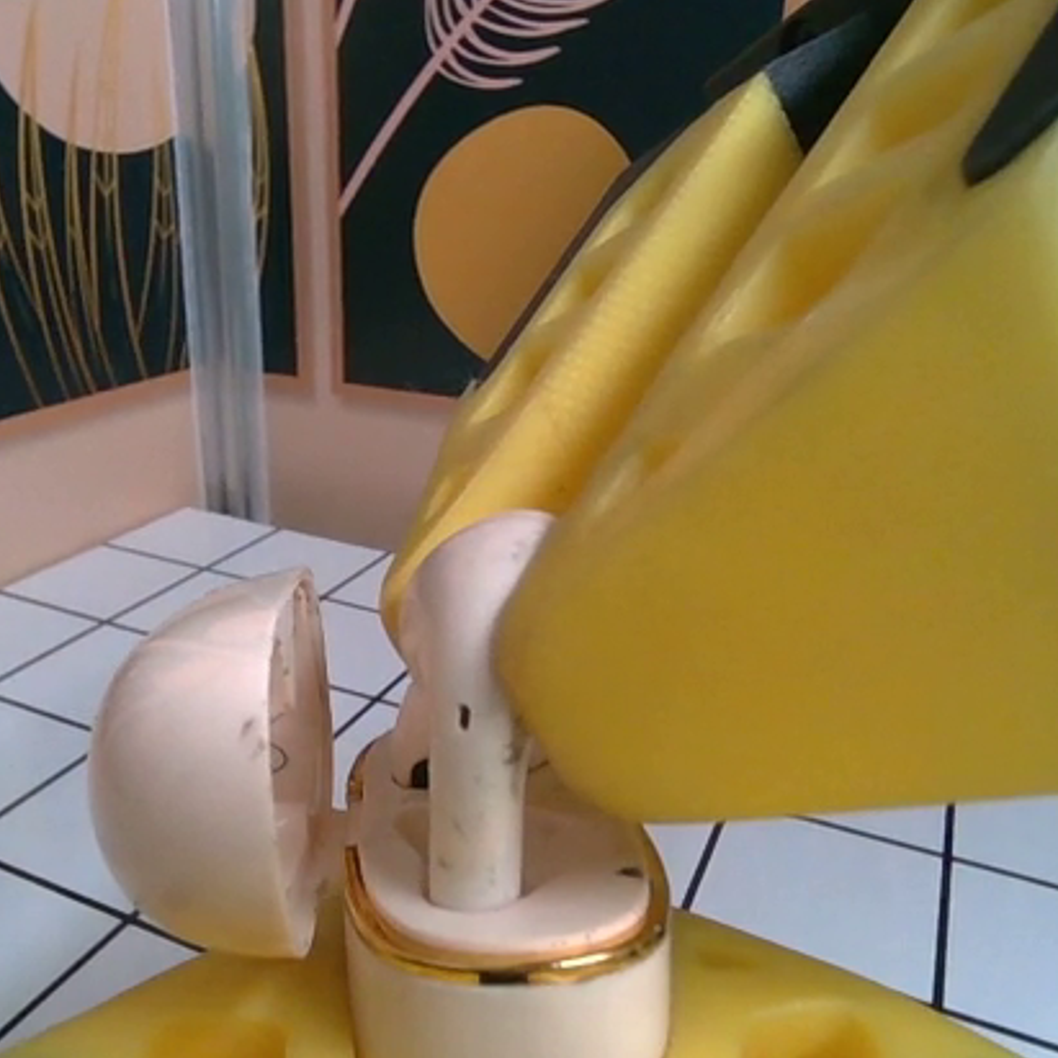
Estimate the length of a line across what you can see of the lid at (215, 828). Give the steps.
True size ≈ 2.3 cm
Opposite edges: (197, 604), (226, 950)
Size in pixels = √((226 − 197)² + (950 − 604)²) = 347 px
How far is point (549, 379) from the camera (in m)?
0.082
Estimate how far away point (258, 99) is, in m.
0.757
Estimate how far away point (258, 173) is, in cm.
78.0
